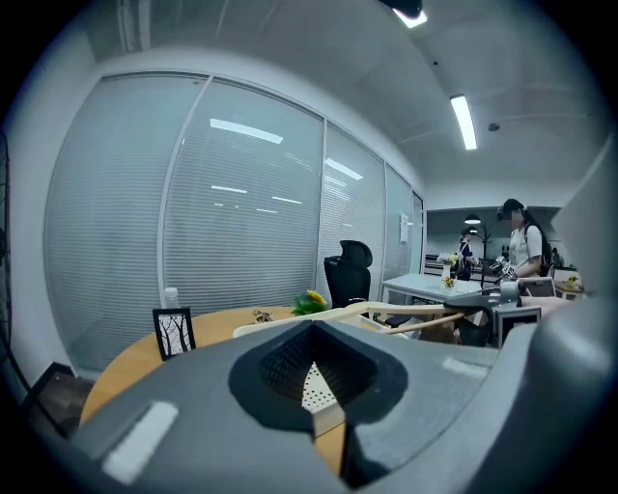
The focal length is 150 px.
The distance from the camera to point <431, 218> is 3.19 meters.
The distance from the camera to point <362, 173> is 1.44 meters.
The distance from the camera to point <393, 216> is 1.85 meters.
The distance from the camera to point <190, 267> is 0.68 meters.
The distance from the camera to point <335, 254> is 1.26 meters.
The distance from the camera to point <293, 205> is 1.02 meters.
